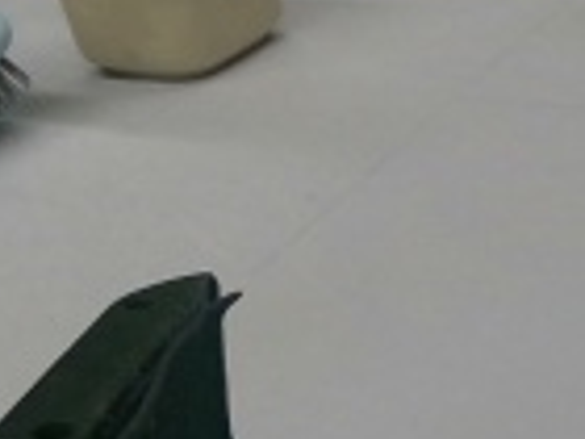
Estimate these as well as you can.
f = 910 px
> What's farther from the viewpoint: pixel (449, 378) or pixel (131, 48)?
pixel (131, 48)
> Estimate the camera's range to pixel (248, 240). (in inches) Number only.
11.3
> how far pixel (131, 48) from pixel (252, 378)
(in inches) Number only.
9.4
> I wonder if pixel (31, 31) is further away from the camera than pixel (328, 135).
yep
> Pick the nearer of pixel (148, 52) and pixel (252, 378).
pixel (252, 378)
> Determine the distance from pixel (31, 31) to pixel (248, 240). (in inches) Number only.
12.0
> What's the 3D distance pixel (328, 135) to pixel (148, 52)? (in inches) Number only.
4.5
